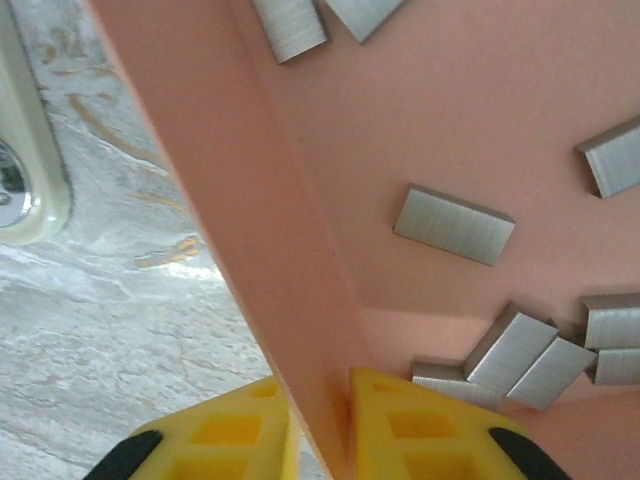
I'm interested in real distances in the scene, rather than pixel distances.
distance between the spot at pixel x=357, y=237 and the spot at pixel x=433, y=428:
1.9 inches
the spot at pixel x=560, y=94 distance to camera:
3.3 inches
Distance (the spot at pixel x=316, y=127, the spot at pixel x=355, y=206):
0.9 inches
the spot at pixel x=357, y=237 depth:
4.1 inches
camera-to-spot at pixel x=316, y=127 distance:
3.7 inches
